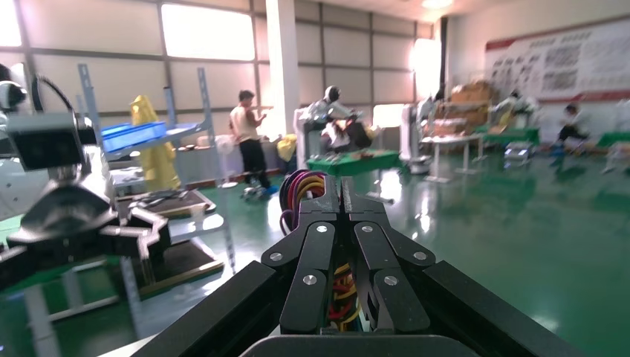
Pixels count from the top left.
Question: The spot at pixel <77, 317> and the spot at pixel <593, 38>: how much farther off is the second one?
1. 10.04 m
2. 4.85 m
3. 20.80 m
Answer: 2

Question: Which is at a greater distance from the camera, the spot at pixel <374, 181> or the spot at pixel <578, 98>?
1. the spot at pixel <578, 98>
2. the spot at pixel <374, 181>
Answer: 1

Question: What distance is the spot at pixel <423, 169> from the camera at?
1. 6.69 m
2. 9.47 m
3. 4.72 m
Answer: 1

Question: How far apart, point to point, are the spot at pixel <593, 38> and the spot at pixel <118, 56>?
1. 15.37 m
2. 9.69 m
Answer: 2

